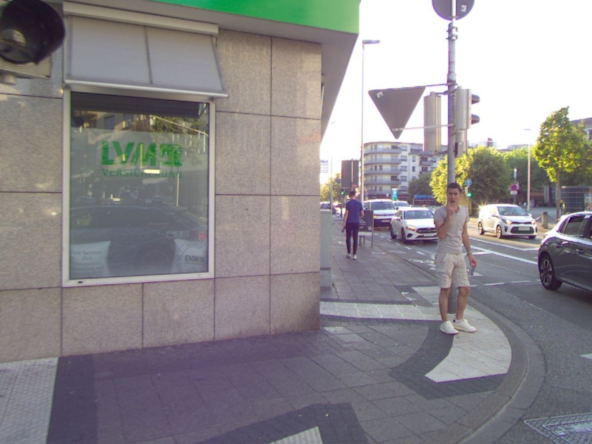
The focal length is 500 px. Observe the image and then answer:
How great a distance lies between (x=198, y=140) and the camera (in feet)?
17.3

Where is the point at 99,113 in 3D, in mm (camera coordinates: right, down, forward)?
(-4044, -2151, 10139)

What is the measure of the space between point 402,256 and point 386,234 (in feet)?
33.8

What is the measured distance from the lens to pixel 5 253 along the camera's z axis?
456 centimetres

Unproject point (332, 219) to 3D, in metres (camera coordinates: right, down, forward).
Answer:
(0.64, -0.05, 8.78)

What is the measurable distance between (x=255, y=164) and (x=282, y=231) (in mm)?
786

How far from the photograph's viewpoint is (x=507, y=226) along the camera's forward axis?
21613mm

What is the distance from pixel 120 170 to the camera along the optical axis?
494cm

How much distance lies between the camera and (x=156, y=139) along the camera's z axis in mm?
5078

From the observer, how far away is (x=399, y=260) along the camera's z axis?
13.1 meters

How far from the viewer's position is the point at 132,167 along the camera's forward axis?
5.00m

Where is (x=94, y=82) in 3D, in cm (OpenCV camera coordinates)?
(-173, -115, 422)

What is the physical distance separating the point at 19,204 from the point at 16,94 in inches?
38.3

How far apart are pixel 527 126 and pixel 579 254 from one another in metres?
33.8

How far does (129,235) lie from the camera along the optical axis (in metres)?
5.01

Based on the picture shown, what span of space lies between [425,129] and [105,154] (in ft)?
14.8

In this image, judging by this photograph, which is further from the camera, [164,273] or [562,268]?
[562,268]

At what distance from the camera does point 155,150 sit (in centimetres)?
510

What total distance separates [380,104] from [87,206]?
4317 mm

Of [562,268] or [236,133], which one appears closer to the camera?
[236,133]

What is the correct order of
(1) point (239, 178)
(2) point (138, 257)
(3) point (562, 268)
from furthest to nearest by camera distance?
(3) point (562, 268) > (1) point (239, 178) > (2) point (138, 257)

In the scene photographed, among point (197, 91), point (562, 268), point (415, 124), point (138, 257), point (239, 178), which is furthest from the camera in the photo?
point (562, 268)

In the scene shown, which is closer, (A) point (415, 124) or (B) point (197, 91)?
(B) point (197, 91)
